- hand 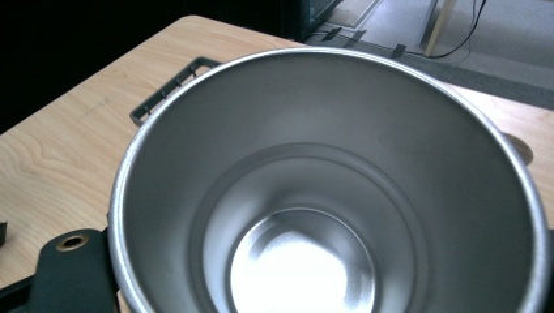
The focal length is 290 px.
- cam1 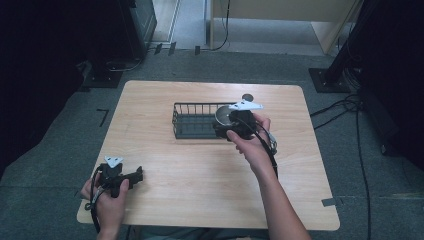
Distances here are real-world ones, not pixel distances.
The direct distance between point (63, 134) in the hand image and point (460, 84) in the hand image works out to 1333 mm.
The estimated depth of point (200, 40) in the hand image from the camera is 483 mm.
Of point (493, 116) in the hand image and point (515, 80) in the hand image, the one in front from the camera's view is point (493, 116) in the hand image.
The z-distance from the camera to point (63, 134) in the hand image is 369 mm.
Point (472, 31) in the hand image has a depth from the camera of 1339 mm.
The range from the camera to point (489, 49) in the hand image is 1272 mm.
